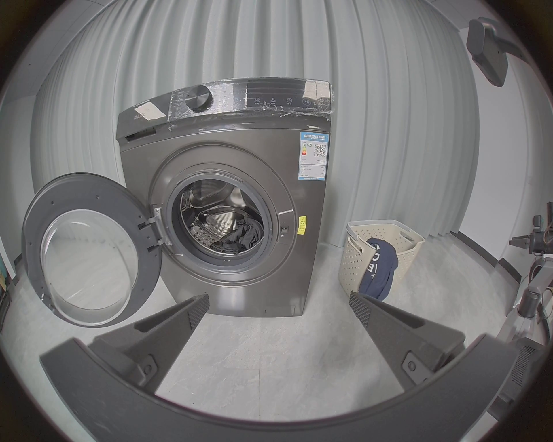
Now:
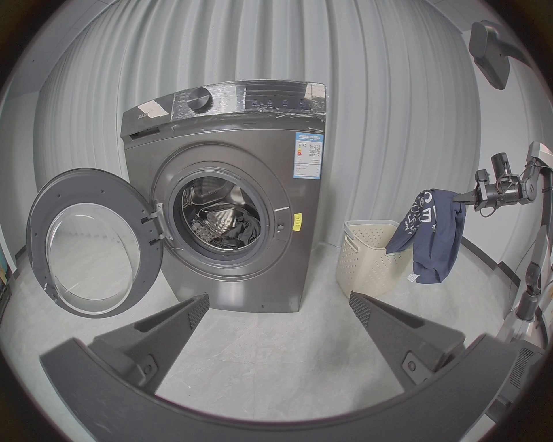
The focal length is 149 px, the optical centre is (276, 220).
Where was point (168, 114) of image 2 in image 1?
[164, 115]
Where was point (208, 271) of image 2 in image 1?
[209, 276]
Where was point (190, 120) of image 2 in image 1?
[189, 120]
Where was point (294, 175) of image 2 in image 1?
[299, 177]
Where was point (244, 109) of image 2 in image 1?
[245, 107]
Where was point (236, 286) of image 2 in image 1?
[237, 291]
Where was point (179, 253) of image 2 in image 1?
[179, 259]
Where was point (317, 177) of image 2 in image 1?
[322, 178]
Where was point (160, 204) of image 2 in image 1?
[158, 208]
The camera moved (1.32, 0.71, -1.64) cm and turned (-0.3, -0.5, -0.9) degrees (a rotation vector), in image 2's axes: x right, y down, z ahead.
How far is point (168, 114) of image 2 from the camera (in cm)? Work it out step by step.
Match in image 1: (164, 115)
Lens distortion: too large to triangulate
Estimated depth ≈ 27.1 cm
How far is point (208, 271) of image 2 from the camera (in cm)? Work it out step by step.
Match in image 1: (209, 276)
Lens distortion: too large to triangulate
Estimated depth ≈ 50.5 cm
